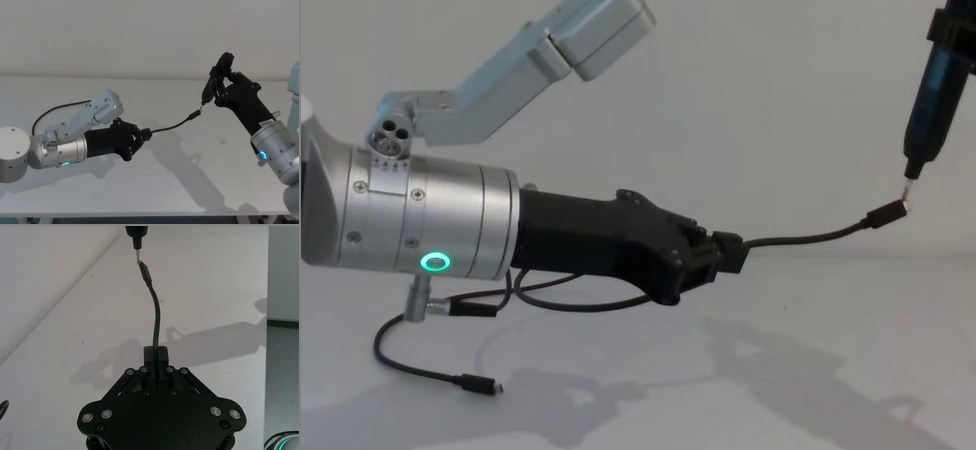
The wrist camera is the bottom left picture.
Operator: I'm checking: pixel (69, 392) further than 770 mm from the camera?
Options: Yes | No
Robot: No
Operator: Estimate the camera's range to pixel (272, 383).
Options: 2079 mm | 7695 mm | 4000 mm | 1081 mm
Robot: 1081 mm
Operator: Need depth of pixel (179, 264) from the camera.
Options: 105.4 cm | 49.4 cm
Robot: 49.4 cm
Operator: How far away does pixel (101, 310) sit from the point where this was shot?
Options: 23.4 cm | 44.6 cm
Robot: 44.6 cm
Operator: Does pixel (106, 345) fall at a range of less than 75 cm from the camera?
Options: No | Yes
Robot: Yes
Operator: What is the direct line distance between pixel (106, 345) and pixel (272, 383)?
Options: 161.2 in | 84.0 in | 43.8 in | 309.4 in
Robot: 43.8 in
